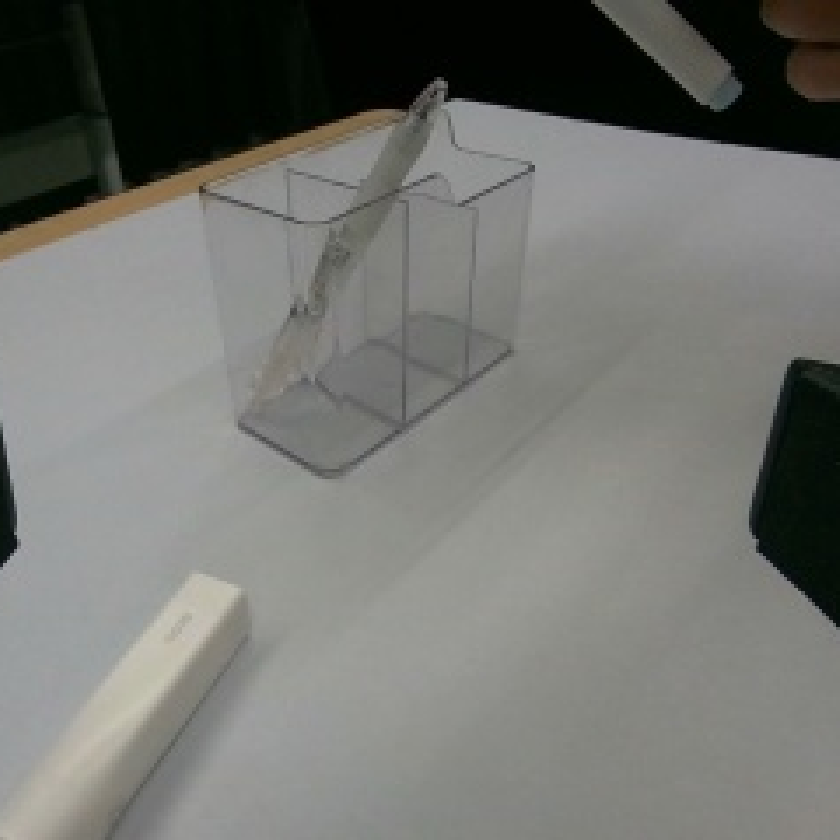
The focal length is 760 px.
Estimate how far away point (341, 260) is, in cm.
24.0
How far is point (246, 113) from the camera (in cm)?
207.2
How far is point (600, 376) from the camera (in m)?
0.336
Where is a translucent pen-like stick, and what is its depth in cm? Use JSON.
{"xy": [715, 75], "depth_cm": 23.0}
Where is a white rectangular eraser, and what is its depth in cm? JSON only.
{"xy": [64, 806], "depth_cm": 17.0}
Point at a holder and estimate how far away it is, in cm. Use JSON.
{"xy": [425, 306], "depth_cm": 28.4}
